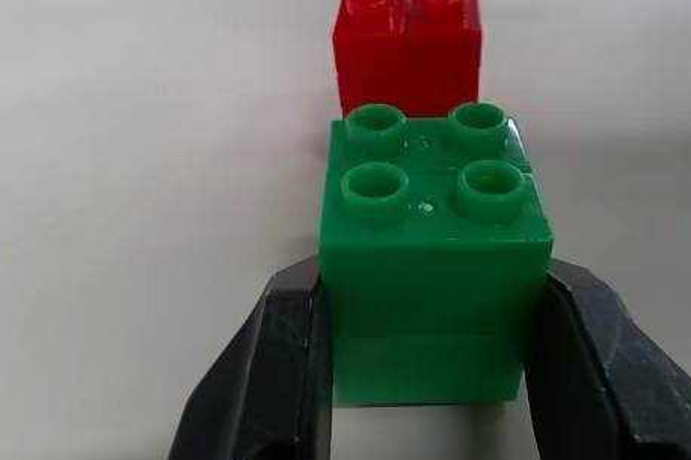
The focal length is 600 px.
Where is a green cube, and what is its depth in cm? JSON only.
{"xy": [436, 237], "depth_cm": 8.0}
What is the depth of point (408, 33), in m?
0.131
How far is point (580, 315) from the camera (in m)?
0.075
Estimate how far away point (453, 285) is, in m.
0.084
